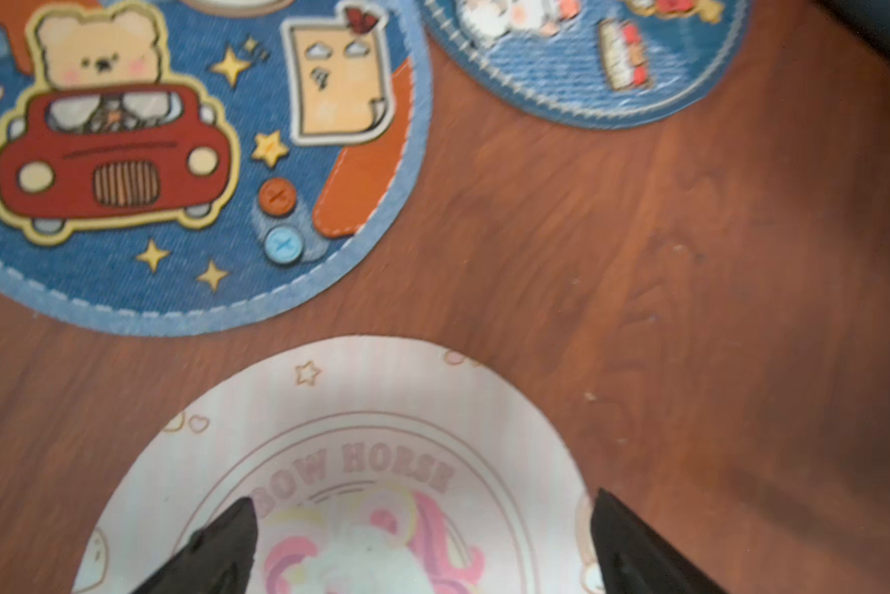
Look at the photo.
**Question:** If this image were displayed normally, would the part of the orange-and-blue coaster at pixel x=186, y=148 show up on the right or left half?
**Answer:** Left

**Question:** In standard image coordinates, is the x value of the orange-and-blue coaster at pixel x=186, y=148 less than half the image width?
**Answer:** Yes

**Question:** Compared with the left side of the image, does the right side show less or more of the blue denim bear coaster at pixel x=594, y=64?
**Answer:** More

